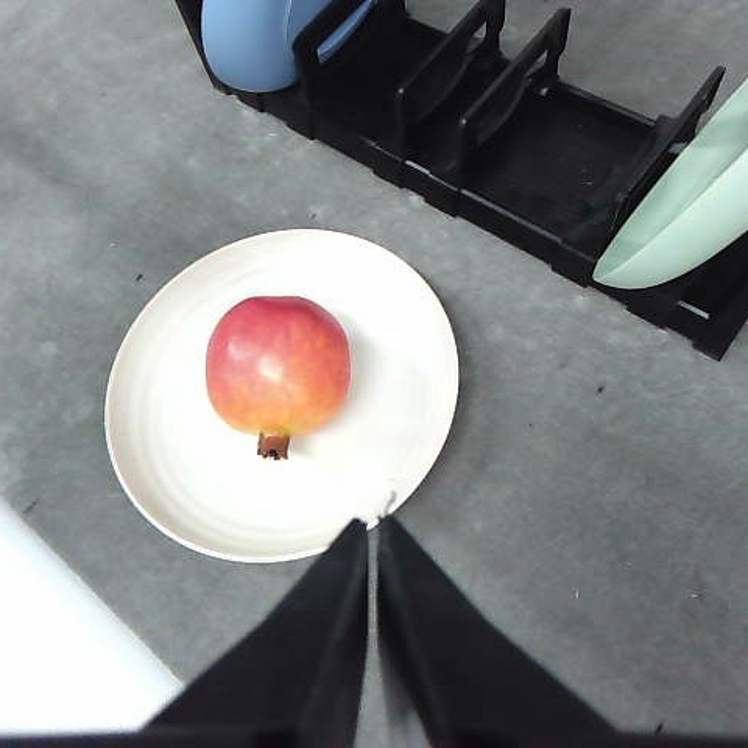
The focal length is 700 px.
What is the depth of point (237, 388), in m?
0.366
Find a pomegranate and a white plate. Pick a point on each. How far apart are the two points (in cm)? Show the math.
Pomegranate: pixel (279, 351), depth ≈ 36.2 cm
White plate: pixel (192, 474), depth ≈ 39.8 cm
Difference across the image ≈ 8.7 cm
Depth difference = 39.8 - 36.2 = 3.6 cm
Straight-line distance = √(difference across the image² + depth difference²) = √(8.7² + 3.6²) = 9.4 cm
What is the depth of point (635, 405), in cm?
38.4
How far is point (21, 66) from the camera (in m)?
0.584
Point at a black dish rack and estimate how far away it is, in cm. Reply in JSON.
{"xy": [518, 151], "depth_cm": 46.0}
